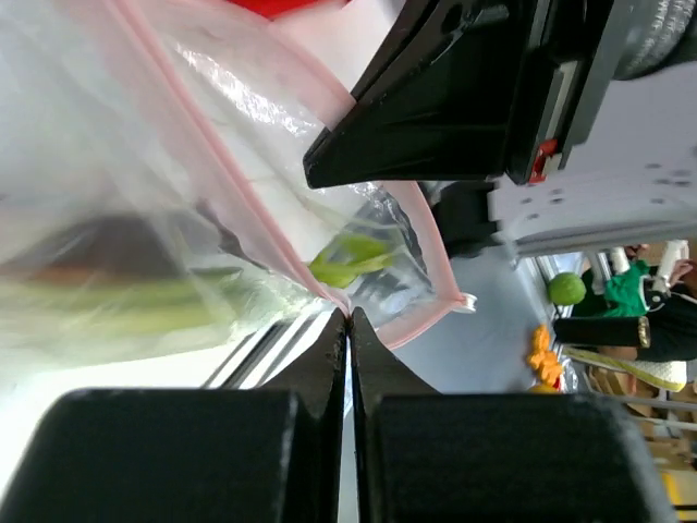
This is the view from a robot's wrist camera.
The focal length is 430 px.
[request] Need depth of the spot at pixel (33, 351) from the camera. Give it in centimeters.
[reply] Approx. 27.2 cm
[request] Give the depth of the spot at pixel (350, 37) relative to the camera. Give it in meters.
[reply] Approx. 0.569 m
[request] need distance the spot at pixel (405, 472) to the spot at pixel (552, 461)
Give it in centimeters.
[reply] Approx. 1.1 cm
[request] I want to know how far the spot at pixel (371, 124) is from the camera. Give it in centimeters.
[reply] Approx. 16.2 cm
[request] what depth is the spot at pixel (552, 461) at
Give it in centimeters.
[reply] Approx. 3.1 cm
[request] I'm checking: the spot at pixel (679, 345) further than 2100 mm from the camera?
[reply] No
